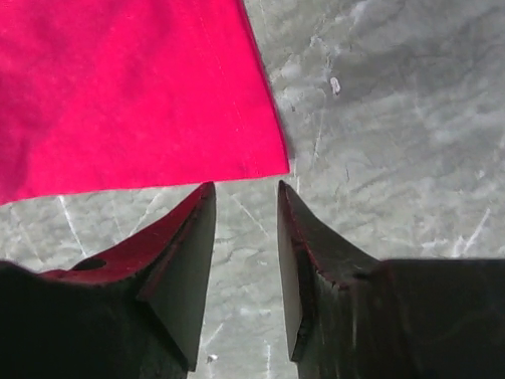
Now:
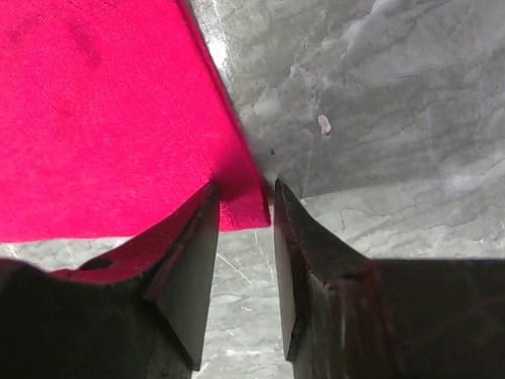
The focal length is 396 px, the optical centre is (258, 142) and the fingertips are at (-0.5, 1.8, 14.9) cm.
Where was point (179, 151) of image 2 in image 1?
[219, 107]
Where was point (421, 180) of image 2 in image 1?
[410, 135]
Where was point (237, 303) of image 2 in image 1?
[254, 256]
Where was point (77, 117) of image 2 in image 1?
[142, 77]
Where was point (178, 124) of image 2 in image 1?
[221, 84]
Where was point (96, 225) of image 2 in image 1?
[142, 177]
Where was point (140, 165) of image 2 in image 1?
[185, 121]
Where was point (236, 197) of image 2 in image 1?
[262, 150]
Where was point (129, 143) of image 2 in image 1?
[179, 100]
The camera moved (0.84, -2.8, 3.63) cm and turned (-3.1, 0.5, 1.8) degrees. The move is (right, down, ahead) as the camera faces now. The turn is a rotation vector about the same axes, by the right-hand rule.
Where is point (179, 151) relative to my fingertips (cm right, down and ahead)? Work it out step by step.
Same point in image 1: (219, 107)
Lens distortion: small
With the camera's turn undone = (219, 107) rotated by (3.1, -0.5, -1.8) degrees = (214, 87)
Parallax in y = 87 − 151 = -64 px
Pixels from centre = 87 − 142 = -55 px
Depth = (focal length × move down − pixels from centre × move ahead) / parallax = (396 × (-2.8) − (-55) × 3.63) / (-64) = (-1108.8 − (-199.65)) / (-64) = -909.15 / (-64) = 14.2 cm
Right of the camera = (x − centre x) × depth / focal length = (179 − 258) × 14.2 / 396 = -2.8 cm
Down from the camera = (y − centre y) × depth / focal length = (151 − 142) × 14.2 / 396 = 0.3 cm
From the fingertips = (right, down, depth) − fingertips = (-2.8, 0.3, 14.2) − (-0.5, 1.8, 14.9) = (-2.3, -1.5, -0.7) cm
If I closed now, would that point be between the fingertips? maybe
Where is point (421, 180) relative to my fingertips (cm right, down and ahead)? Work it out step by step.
Same point in image 1: (410, 135)
Lens distortion: small
With the camera's turn undone = (410, 135) rotated by (3.1, -0.5, -1.8) degrees = (406, 109)
Parallax in y = 109 − 180 = -71 px
Pixels from centre = 109 − 142 = -33 px
Depth = (focal length × move down − pixels from centre × move ahead) / parallax = (396 × (-2.8) − (-33) × 3.63) / (-71) = (-1108.8 − (-119.79)) / (-71) = -989.01 / (-71) = 13.9 cm
Right of the camera = (x − centre x) × depth / focal length = (421 − 258) × 13.9 / 396 = 5.7 cm
Down from the camera = (y − centre y) × depth / focal length = (180 − 142) × 13.9 / 396 = 1.3 cm
From the fingertips = (right, down, depth) − fingertips = (5.7, 1.3, 13.9) − (-0.5, 1.8, 14.9) = (6.2, -0.5, -1.0) cm
If I closed now, would that point be between the fingertips? no
